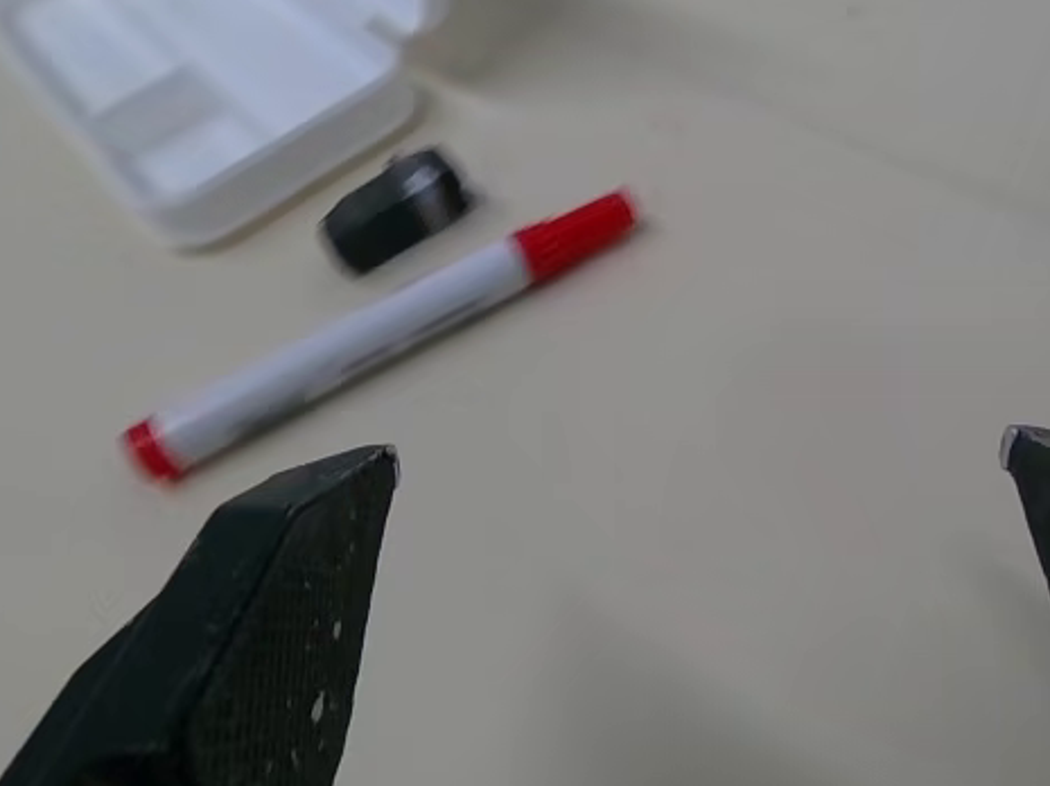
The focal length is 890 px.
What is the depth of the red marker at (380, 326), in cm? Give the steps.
True size ~ 1.5 cm
Edges: (370, 306), (397, 356)
Size in the image = sqrt((397 - 370)**2 + (356 - 306)**2) = 57 px
Distance from the camera = focal length * true size / size in the image = 890 * 1.5 / 57 = 23.4 cm
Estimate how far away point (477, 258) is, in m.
0.243
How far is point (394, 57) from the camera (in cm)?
29.5
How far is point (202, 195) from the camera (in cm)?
27.3
